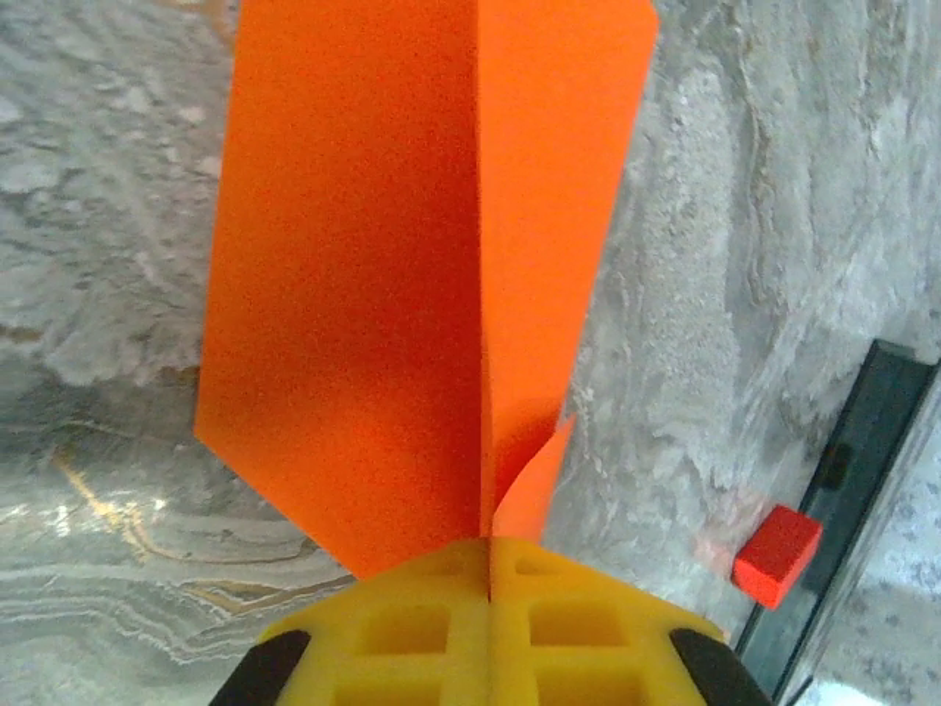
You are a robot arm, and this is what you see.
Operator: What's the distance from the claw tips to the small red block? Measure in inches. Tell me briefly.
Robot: About 13.7 inches.
